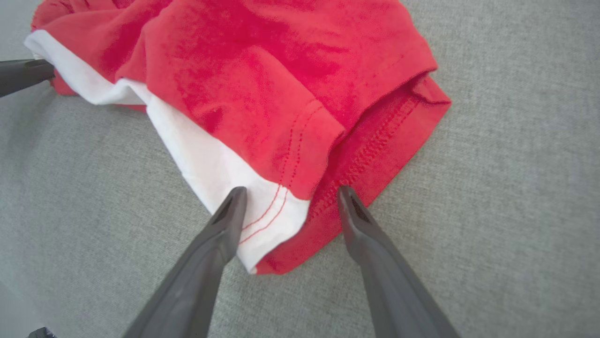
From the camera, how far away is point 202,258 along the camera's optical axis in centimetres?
6.9

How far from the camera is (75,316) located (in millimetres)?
118

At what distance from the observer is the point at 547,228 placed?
8.1 centimetres

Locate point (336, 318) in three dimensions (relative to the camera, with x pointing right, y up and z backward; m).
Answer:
(0.014, -0.058, -0.088)

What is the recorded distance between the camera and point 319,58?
112 millimetres

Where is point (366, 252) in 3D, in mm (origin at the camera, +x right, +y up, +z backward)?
(21, -26, -71)

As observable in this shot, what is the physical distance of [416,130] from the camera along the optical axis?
0.098 meters

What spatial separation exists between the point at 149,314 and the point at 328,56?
0.118 m

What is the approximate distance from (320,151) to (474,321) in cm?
8.2

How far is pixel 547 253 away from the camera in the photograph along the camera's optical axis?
0.260 feet

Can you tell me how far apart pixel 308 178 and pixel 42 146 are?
0.650 ft

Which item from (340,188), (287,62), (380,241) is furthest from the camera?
(287,62)

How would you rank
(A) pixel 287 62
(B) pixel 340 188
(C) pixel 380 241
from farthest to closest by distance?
(A) pixel 287 62 → (B) pixel 340 188 → (C) pixel 380 241

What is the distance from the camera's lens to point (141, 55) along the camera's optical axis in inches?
4.73

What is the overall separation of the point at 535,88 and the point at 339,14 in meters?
0.096

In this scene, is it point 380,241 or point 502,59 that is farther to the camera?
point 502,59

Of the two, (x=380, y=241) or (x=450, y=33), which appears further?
(x=450, y=33)

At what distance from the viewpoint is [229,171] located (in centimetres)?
11.0

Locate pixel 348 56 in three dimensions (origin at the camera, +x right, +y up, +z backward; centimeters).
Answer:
(2.3, 5.4, -11.0)

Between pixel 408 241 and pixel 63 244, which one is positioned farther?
pixel 63 244

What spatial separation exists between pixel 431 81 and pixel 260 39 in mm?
85

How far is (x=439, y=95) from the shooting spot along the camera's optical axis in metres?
0.098

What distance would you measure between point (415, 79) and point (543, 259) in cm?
8.3
